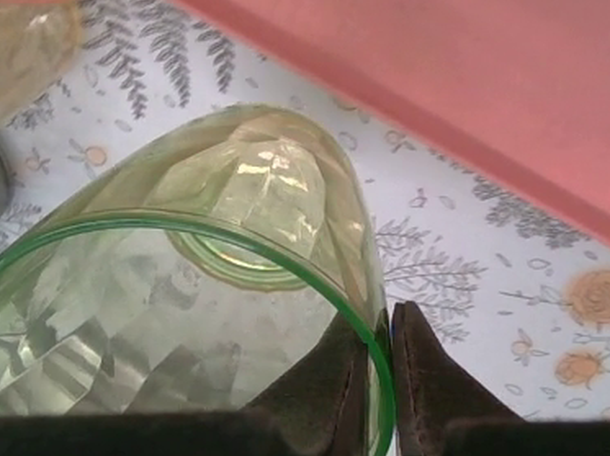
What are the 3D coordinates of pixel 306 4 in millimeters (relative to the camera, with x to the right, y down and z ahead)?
(1, -83, 239)

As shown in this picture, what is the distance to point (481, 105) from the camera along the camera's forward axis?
0.243m

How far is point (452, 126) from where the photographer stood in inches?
9.75

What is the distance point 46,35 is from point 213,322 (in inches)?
4.67

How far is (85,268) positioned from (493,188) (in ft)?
0.538

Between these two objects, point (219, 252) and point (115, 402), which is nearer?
point (115, 402)

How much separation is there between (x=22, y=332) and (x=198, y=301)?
0.046m

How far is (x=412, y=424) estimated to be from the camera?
0.076 metres

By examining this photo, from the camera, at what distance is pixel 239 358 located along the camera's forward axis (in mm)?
172

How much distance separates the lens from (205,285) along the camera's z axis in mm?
182

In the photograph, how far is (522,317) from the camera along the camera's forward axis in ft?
0.917

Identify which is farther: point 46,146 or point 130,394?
point 46,146

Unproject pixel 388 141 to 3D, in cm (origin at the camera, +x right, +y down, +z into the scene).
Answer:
(3.4, -3.5, 25.8)

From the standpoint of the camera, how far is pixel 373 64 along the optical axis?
9.59 inches

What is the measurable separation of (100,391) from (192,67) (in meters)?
0.143

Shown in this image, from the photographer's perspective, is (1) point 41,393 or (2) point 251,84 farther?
(2) point 251,84

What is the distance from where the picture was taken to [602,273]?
265mm
